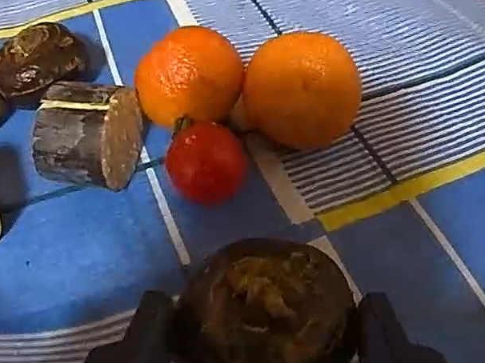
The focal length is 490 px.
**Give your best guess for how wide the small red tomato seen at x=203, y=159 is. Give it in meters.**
Maybe 0.027 meters.

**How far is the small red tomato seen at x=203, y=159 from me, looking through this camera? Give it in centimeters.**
Roughly 15.2 centimeters from the viewpoint.

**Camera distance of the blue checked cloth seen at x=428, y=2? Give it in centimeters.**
It's roughly 24.4 centimeters from the lens.

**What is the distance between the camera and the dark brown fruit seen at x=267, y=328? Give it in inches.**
Around 4.2 inches.

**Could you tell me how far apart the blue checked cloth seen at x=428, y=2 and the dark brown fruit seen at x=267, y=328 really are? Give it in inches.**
Estimated: 8.1 inches.

